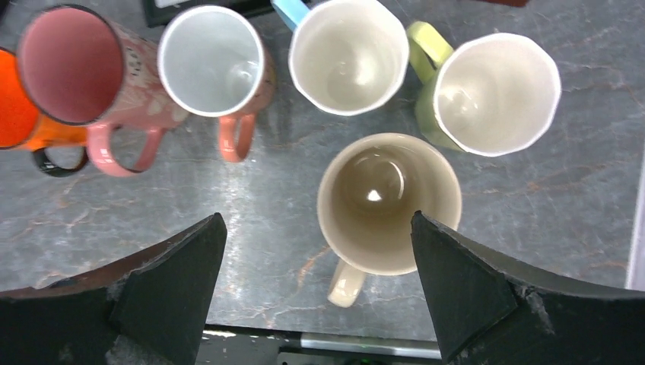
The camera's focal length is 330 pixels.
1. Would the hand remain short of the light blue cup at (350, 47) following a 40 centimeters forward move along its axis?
no
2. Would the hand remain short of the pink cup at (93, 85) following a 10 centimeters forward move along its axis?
yes
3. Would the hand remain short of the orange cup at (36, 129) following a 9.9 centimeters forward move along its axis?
yes
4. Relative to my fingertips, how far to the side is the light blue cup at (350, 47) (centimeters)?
About 2.9 centimeters to the right, I think.
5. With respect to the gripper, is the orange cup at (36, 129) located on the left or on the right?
left
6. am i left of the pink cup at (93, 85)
no
